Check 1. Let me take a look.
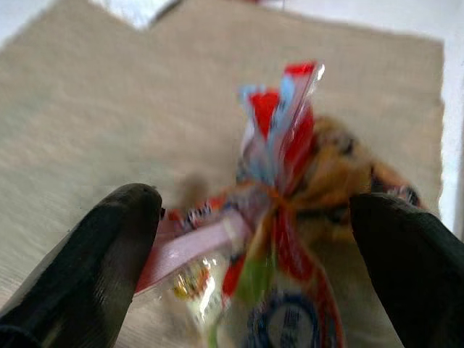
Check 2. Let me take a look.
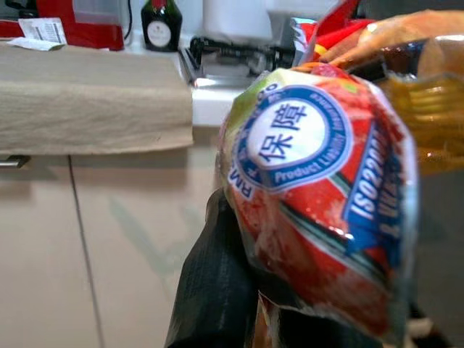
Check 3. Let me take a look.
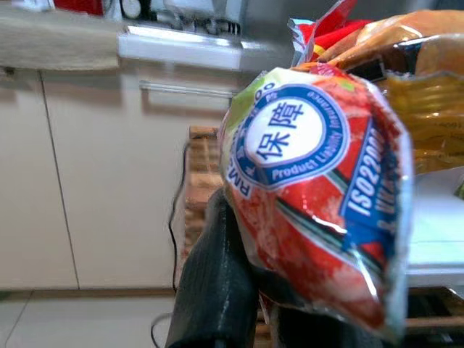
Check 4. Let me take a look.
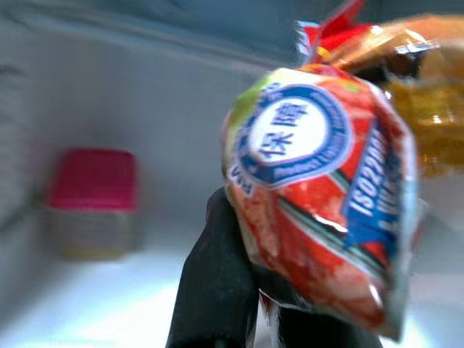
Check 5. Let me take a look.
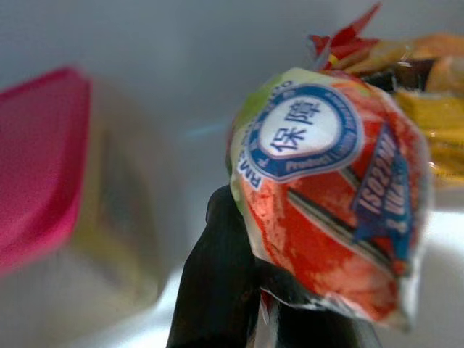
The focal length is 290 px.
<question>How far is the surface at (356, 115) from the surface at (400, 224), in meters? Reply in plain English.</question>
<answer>0.024 meters or so.</answer>
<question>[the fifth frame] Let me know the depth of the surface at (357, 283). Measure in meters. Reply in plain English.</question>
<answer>0.057 meters or so.</answer>
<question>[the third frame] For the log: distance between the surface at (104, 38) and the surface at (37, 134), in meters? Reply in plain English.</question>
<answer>0.258 meters or so.</answer>
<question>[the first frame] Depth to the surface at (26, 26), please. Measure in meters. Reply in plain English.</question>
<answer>Maybe 0.237 meters.</answer>
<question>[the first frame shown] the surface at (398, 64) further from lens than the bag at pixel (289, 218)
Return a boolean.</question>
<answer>true</answer>
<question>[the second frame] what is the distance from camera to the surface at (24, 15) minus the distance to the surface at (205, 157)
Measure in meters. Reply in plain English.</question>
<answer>Approximately 0.175 meters.</answer>
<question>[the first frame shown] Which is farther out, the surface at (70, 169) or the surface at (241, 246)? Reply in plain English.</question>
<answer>the surface at (70, 169)</answer>
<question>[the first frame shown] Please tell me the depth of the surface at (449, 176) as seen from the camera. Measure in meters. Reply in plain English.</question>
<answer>Roughly 0.156 meters from the viewpoint.</answer>
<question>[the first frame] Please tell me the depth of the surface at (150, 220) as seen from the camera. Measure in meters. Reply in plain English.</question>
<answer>The camera is 0.095 meters from the surface at (150, 220).</answer>
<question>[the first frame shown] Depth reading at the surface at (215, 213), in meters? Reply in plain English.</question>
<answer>Around 0.104 meters.</answer>
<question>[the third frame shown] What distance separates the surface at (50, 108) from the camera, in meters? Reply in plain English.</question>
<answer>Depth: 0.587 meters.</answer>
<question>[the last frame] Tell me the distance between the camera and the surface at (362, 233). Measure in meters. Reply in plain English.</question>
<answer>I'd estimate 0.058 meters.</answer>
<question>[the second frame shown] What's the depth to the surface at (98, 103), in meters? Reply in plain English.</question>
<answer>0.313 meters, roughly.</answer>
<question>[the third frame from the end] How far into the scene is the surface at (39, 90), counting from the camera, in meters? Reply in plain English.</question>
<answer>About 0.570 meters from the camera.</answer>
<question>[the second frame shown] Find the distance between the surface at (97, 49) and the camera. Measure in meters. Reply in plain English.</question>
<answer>Roughly 0.592 meters.</answer>
